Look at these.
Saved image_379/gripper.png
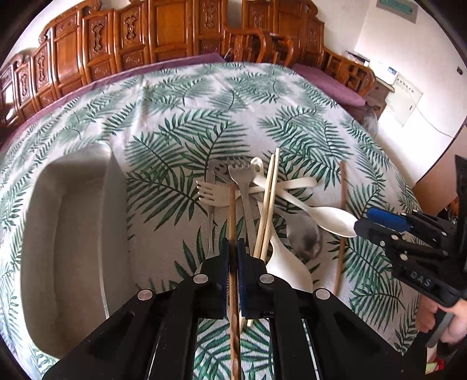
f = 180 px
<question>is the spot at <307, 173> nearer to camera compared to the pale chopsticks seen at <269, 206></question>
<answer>nope</answer>
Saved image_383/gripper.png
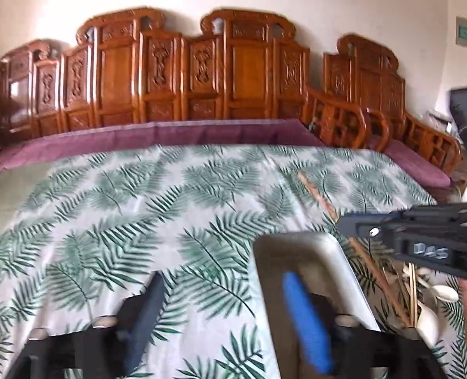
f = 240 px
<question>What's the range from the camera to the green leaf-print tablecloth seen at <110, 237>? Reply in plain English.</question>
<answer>The green leaf-print tablecloth seen at <110, 237> sits about 338 mm away.</answer>
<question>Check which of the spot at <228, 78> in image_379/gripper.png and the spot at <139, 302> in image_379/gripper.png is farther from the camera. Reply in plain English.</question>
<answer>That would be the spot at <228, 78> in image_379/gripper.png.</answer>
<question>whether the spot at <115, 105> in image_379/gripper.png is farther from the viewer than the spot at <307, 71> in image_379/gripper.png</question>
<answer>nope</answer>
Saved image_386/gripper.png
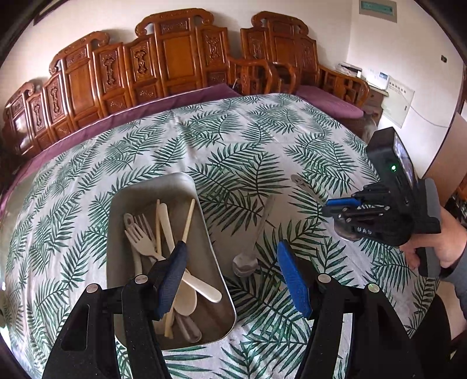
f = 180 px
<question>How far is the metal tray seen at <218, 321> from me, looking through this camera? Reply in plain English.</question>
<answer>The metal tray seen at <218, 321> sits about 162 mm away.</answer>
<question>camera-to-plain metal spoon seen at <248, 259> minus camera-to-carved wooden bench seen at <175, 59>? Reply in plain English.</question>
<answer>About -632 mm.</answer>
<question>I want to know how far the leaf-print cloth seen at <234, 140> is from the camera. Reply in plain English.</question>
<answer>Estimated at 379 mm.</answer>
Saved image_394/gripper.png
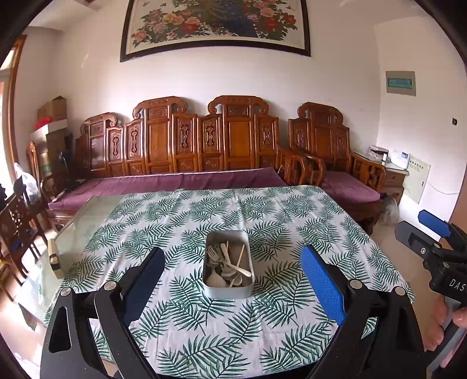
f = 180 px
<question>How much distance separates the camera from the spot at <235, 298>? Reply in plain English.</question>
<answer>I'd say 378 mm.</answer>
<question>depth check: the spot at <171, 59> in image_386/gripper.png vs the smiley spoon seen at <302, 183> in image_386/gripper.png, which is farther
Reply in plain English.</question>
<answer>Farther: the spot at <171, 59> in image_386/gripper.png</answer>
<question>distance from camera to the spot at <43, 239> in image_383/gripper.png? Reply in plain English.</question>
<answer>Roughly 314 mm.</answer>
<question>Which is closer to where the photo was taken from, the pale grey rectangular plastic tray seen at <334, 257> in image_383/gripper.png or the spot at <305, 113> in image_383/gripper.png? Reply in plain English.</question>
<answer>It's the pale grey rectangular plastic tray seen at <334, 257> in image_383/gripper.png.</answer>
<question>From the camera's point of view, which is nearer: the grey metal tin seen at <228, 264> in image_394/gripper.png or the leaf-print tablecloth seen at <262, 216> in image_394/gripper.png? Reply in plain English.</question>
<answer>The nearer one is the grey metal tin.</answer>
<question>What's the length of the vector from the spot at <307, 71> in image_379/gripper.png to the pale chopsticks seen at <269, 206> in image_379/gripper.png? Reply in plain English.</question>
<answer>1095 mm or so.</answer>
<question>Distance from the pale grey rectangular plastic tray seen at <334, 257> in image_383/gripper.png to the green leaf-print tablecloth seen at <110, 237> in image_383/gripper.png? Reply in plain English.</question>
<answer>Best guess: 335 mm.</answer>
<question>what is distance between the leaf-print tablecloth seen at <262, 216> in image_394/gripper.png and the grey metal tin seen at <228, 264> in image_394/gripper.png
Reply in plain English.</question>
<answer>About 286 mm.</answer>
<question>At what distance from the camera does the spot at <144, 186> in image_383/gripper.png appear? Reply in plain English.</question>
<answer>About 464 mm from the camera.</answer>
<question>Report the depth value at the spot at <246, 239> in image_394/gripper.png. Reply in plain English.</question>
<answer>Its depth is about 517 mm.</answer>
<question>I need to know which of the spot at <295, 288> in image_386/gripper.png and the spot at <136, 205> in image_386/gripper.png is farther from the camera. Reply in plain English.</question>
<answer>I think the spot at <136, 205> in image_386/gripper.png.</answer>
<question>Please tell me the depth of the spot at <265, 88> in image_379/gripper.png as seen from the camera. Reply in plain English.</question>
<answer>357 mm, roughly.</answer>
